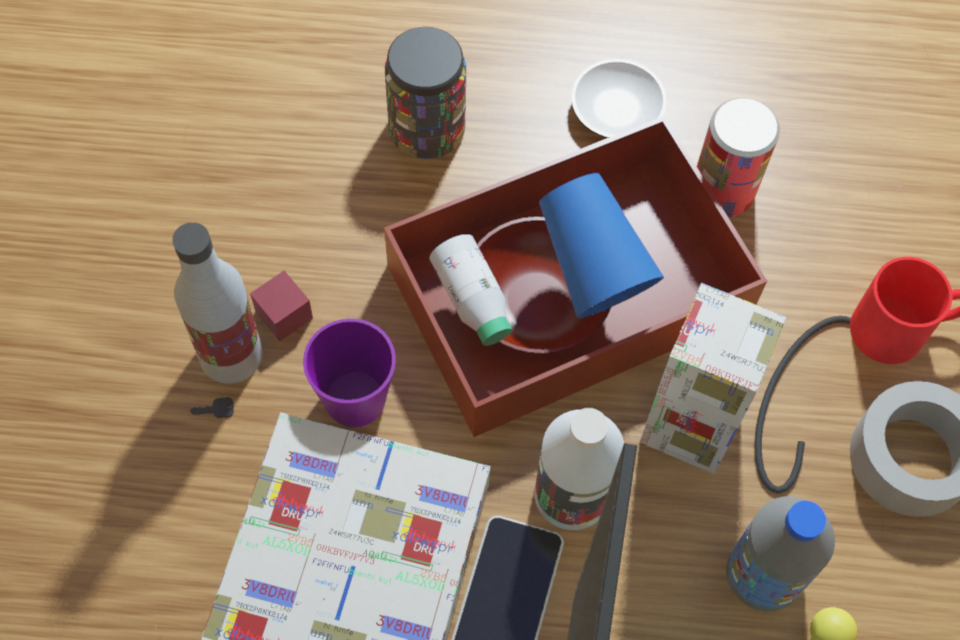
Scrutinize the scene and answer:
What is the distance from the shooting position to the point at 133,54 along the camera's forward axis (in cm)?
148.3

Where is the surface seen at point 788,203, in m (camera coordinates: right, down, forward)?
(0.313, -0.118, 1.422)

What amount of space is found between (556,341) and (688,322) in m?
0.216

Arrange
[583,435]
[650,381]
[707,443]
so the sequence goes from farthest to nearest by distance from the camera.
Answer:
1. [650,381]
2. [707,443]
3. [583,435]

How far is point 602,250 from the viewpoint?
1.246 metres

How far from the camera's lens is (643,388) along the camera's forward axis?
1.332 metres

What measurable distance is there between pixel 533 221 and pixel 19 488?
1.772 feet

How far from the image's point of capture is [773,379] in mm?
1331

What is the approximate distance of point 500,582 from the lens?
4.070 feet

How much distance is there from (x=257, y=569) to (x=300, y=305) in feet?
0.848

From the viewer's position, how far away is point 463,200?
1330 millimetres

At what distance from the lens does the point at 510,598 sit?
1.235 meters

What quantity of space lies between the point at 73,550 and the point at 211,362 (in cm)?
20.7

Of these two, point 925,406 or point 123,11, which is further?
point 123,11

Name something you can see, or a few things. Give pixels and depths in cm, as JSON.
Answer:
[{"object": "bottle", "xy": [214, 308], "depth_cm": 119.2}]

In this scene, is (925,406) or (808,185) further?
(808,185)

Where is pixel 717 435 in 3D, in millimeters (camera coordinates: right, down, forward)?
(207, 101, 1220)

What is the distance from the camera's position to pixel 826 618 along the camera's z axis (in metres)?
1.205
